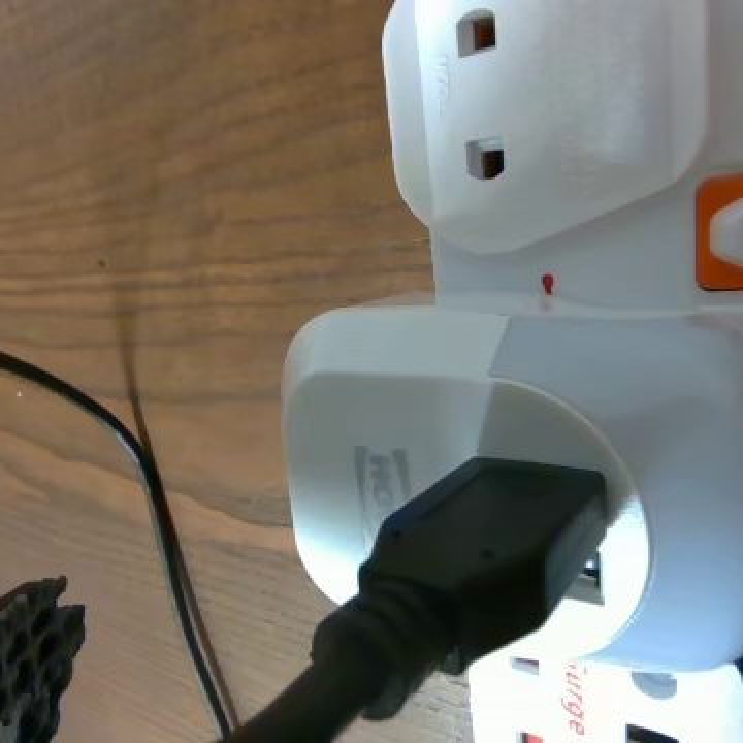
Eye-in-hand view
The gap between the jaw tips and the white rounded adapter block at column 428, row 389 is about 35 millimeters.
